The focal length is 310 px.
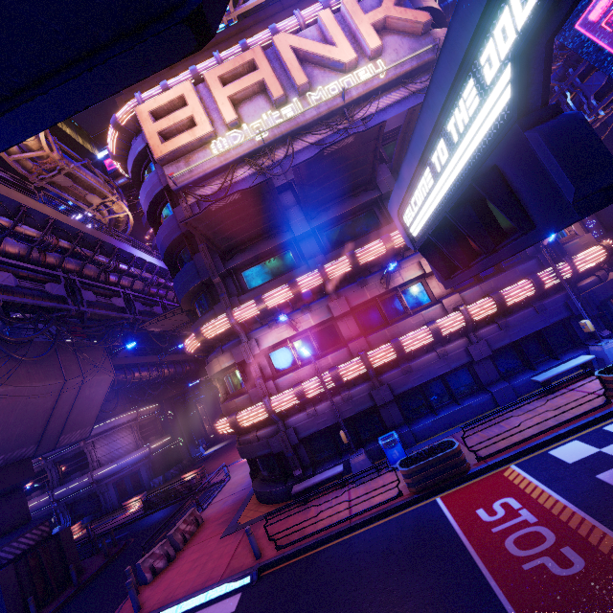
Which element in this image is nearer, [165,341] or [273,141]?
[273,141]

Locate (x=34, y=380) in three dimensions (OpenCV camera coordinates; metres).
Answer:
(-15.50, 4.22, 17.44)

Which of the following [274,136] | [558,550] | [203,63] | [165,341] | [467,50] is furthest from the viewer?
[165,341]

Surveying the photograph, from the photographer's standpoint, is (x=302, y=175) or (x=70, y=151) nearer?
(x=302, y=175)

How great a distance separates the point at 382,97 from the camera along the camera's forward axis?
16375 millimetres

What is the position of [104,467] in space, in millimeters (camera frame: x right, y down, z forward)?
(-21728, 17393, 33031)

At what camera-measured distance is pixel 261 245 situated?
1631cm

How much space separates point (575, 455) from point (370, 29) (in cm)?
1991

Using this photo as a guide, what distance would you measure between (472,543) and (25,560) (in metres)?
21.8

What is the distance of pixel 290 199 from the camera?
16.9 meters

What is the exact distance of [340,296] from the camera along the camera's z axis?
50.8ft

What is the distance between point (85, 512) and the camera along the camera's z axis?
33.5 m

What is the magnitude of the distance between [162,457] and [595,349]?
44731mm

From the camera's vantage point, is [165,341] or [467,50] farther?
[165,341]

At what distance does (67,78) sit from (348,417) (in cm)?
1511

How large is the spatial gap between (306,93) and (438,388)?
16490mm

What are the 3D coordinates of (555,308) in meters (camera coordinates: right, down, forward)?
(11.64, 0.11, 14.36)

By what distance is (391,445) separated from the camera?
13070 mm

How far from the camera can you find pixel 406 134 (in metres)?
13.3

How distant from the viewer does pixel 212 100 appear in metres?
16.6

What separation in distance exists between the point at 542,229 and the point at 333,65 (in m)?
17.9

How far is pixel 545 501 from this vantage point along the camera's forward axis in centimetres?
780

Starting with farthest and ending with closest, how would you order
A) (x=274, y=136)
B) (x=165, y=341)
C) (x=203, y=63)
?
1. (x=165, y=341)
2. (x=203, y=63)
3. (x=274, y=136)
